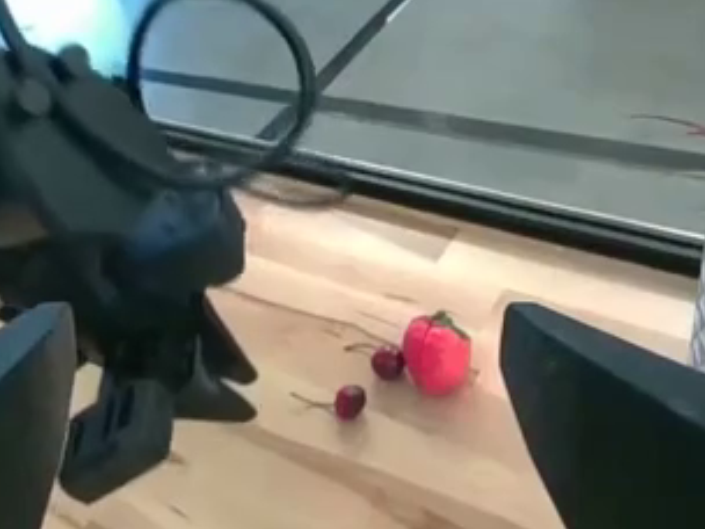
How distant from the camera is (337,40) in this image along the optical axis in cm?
271.7

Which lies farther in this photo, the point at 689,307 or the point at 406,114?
the point at 406,114

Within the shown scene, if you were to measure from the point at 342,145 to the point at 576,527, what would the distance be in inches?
86.59

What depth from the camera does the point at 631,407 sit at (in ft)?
0.281

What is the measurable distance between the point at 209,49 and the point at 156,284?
2.665 m

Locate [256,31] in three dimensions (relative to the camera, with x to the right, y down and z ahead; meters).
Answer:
(-0.374, -0.907, 2.862)

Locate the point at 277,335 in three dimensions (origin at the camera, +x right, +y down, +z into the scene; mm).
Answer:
(-58, 52, 572)

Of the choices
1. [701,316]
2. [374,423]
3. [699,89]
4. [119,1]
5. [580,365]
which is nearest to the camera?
[580,365]

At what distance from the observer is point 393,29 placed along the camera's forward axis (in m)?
2.718

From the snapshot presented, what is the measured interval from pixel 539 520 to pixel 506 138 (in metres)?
1.818

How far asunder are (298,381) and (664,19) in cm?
232.0

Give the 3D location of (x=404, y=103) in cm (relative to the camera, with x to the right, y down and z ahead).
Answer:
(15.6, -50.4, 237.1)

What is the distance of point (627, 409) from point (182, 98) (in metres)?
2.675

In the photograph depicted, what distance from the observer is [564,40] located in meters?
2.468

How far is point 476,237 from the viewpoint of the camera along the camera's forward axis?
608 millimetres

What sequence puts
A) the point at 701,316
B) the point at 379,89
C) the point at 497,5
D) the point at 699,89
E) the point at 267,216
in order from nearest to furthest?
the point at 701,316 → the point at 267,216 → the point at 699,89 → the point at 379,89 → the point at 497,5

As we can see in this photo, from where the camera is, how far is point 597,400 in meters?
0.091

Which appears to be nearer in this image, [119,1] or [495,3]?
[495,3]

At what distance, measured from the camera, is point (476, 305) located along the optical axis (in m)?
0.562

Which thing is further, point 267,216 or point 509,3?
point 509,3

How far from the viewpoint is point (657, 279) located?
553mm

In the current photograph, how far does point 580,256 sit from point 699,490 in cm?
51.8

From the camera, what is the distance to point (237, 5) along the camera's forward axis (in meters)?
3.046
